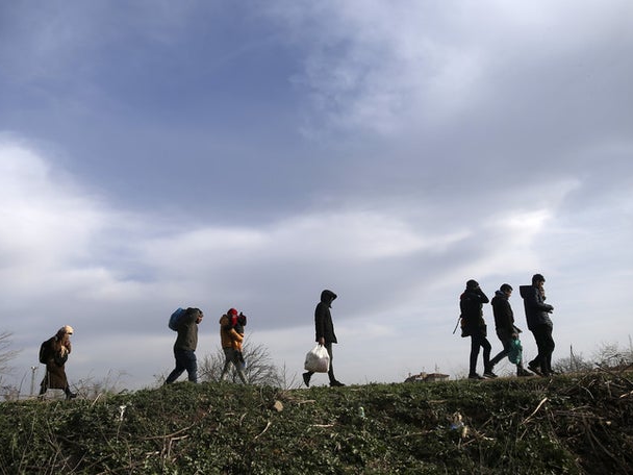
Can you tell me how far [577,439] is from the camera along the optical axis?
8.42 metres

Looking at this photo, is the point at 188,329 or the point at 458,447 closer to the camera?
the point at 458,447

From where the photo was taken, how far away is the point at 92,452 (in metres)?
7.20

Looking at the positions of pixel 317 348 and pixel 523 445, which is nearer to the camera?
pixel 523 445

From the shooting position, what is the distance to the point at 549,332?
11.6 metres

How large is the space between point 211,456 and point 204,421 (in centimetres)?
94

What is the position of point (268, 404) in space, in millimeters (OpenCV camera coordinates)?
(-806, 2763, 9075)

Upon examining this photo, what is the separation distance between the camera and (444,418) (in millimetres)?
8943

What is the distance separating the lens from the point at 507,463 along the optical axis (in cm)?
778

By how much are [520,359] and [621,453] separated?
4230 millimetres

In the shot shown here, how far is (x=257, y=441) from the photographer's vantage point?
7797 mm

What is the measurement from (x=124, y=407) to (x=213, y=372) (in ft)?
60.5

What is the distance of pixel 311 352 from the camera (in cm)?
1154

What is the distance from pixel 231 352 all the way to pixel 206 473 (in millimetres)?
4944

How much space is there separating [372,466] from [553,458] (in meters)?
2.55

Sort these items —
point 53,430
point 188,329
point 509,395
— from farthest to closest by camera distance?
point 188,329
point 509,395
point 53,430

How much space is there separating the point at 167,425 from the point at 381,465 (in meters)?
3.11

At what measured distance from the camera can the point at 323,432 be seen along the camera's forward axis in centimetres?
833

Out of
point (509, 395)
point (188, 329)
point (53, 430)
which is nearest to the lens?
point (53, 430)

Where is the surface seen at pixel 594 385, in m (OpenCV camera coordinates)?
(4.61, 2.47, 9.47)

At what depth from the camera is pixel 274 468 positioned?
287 inches

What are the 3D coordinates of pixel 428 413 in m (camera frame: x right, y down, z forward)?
(1.82, 2.88, 9.16)

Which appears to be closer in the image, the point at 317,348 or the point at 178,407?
the point at 178,407
